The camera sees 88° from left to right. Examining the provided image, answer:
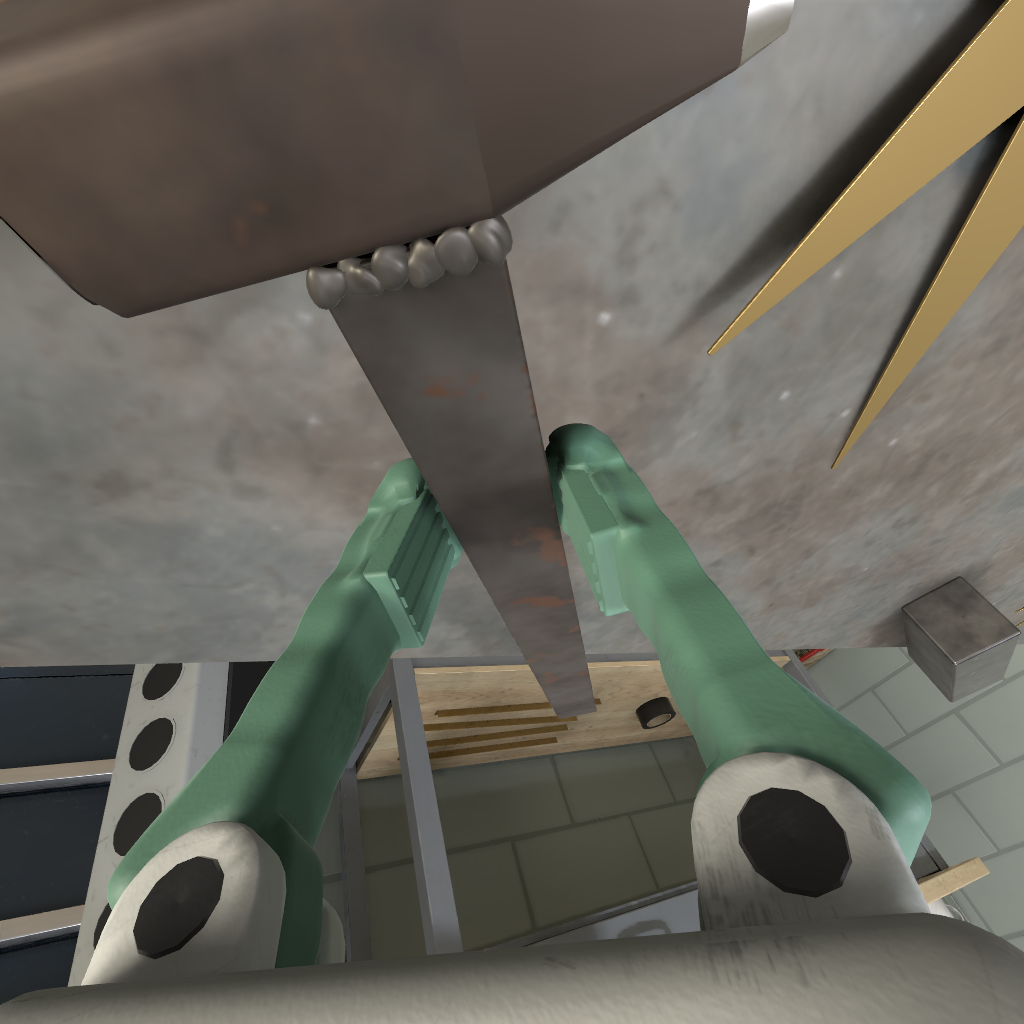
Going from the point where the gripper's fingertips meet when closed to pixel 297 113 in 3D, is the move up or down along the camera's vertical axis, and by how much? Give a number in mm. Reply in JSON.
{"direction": "up", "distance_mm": 34}

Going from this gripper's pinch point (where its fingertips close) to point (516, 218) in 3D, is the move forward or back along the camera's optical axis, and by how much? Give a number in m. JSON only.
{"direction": "forward", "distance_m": 0.036}

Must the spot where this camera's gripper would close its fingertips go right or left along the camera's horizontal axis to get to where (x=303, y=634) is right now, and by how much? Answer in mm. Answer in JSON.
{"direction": "left", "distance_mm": 35}

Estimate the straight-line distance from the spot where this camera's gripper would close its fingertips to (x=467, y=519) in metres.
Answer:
0.017

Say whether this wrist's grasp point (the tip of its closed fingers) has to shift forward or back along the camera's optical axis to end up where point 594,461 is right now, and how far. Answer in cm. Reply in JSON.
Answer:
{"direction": "back", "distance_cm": 2.0}

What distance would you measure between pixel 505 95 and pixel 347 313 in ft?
0.107

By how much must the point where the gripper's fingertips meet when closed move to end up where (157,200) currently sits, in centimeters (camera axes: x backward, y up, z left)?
(7.9, 2.8, 3.5)

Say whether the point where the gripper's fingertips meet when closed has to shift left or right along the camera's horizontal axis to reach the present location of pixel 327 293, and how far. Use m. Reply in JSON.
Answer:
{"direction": "left", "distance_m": 0.021}

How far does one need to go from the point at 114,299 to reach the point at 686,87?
0.070 m

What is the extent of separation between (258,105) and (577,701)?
301 mm

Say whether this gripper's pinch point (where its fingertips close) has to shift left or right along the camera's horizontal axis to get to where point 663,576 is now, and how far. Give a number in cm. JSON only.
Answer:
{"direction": "right", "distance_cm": 2.7}

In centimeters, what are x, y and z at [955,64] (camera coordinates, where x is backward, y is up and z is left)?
(-16.5, 13.9, -13.7)

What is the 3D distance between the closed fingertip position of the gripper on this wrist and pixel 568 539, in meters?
0.170

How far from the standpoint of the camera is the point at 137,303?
0.217 feet

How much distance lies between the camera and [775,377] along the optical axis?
25.7 centimetres

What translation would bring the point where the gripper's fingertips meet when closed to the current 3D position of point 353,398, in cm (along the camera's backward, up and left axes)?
(-6.5, 3.8, 5.7)

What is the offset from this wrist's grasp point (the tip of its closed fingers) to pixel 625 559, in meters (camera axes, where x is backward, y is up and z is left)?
(0.042, -0.013, -0.022)

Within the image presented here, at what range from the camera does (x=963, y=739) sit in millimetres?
2139

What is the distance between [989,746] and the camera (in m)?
2.069

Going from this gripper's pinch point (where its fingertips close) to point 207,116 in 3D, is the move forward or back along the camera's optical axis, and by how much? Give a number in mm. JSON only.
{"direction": "back", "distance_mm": 84}
